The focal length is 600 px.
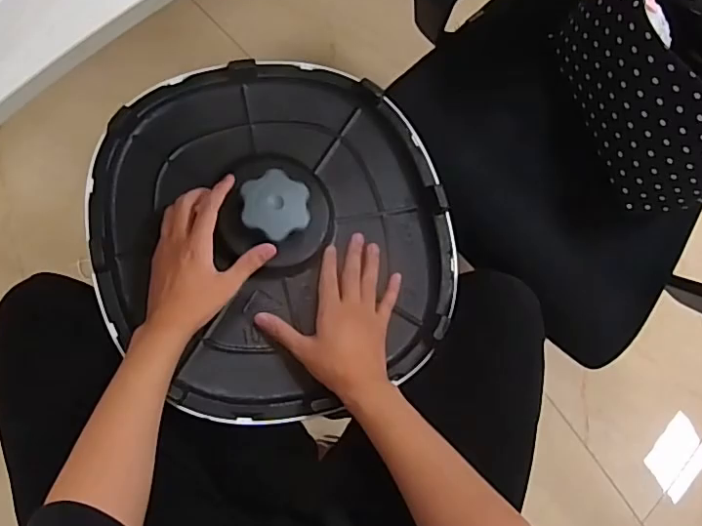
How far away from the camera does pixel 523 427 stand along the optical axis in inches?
24.71

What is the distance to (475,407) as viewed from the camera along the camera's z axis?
652 millimetres

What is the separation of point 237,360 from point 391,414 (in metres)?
0.169

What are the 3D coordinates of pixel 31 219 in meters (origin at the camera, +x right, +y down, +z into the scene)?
(-0.623, -0.091, 1.056)

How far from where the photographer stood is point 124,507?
1.259ft

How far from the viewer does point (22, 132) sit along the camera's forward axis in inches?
42.53

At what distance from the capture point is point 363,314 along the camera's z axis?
2.032ft

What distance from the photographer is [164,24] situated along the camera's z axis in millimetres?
1189

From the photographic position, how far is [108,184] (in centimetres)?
59.0

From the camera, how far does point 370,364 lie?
58.3cm

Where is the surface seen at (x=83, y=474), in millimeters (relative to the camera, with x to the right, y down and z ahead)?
(-191, 153, 382)

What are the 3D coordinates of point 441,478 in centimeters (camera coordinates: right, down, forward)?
(7.5, 16.9, 45.0)

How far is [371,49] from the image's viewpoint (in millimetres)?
1239

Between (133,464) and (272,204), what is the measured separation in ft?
1.004
